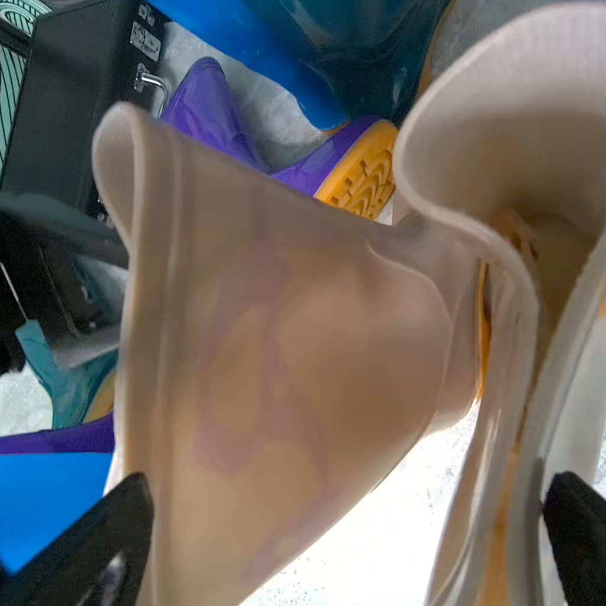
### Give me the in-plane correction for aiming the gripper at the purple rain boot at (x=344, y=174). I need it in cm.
0.2 cm to the right and 0.6 cm up

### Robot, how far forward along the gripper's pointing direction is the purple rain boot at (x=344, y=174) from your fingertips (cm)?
27.7 cm

